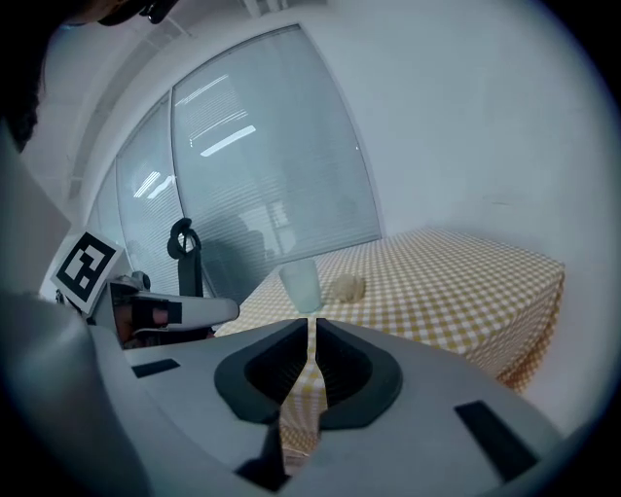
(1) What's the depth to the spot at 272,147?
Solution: 634 mm
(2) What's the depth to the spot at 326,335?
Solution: 86 mm
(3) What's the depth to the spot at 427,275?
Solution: 268 mm
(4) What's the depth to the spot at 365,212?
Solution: 675 mm
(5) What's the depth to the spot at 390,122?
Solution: 509 mm
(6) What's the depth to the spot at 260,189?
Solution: 693 mm
